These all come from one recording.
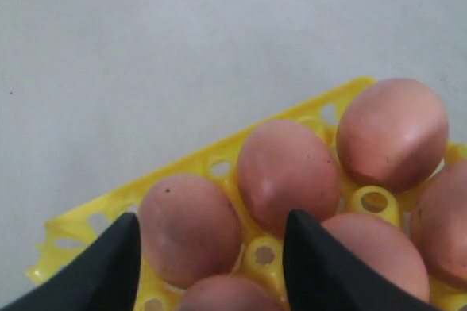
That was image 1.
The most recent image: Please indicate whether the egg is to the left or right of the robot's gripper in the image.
right
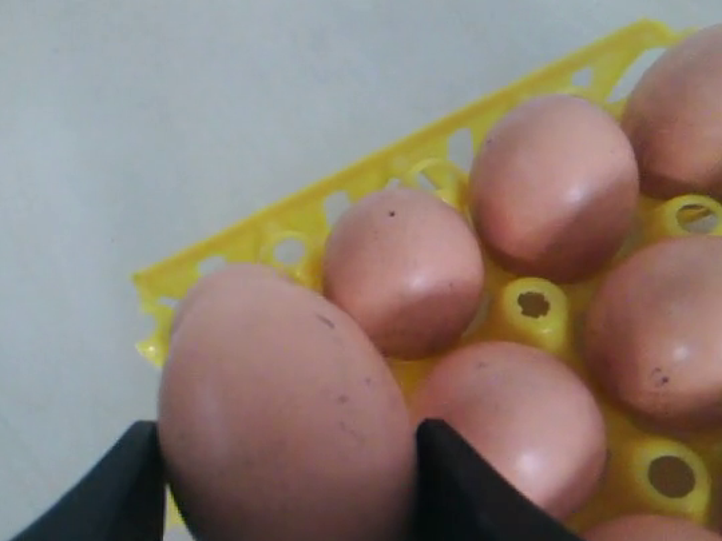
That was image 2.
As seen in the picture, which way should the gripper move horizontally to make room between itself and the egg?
left
